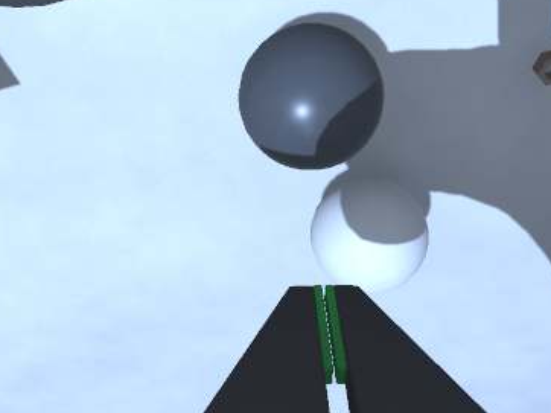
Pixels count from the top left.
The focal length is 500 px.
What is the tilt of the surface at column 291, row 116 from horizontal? 23 deg
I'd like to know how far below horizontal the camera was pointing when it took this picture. 47 deg
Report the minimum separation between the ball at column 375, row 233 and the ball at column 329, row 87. 0.02 m
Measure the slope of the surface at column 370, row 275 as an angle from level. 8 deg
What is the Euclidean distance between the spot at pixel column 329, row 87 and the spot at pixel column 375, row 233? 0.06 m
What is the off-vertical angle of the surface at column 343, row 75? 39 deg
